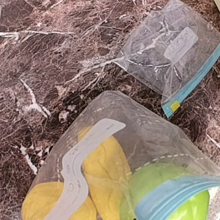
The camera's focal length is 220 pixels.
Find the real distance, not the image one, between the spot at pixel (x=122, y=82) and the spot at pixel (x=216, y=111). Report lengths in inches.
The Euclidean distance from the spot at pixel (x=122, y=82) to the spot at pixel (x=216, y=111) measures 5.6 in.
i need the depth for the spot at pixel (x=20, y=203)
Report lengths in inches.
The range from the camera to the spot at pixel (x=20, y=203) is 9.3 in.
Quick one: the spot at pixel (x=111, y=113) nearer the lens than the spot at pixel (x=97, y=33)? Yes or no?
yes
distance the spot at pixel (x=25, y=160) and the spot at pixel (x=97, y=33)
Report lengths in inches.
From the spot at pixel (x=25, y=160) to the spot at pixel (x=97, y=33) it is 8.2 in.
How far back from the lens is the spot at pixel (x=4, y=85) in inches?
The scene depth at the spot at pixel (x=4, y=85) is 11.3 in.
Let me know whether the spot at pixel (x=122, y=82) is farther from the camera than 8 in. Yes or no?
yes
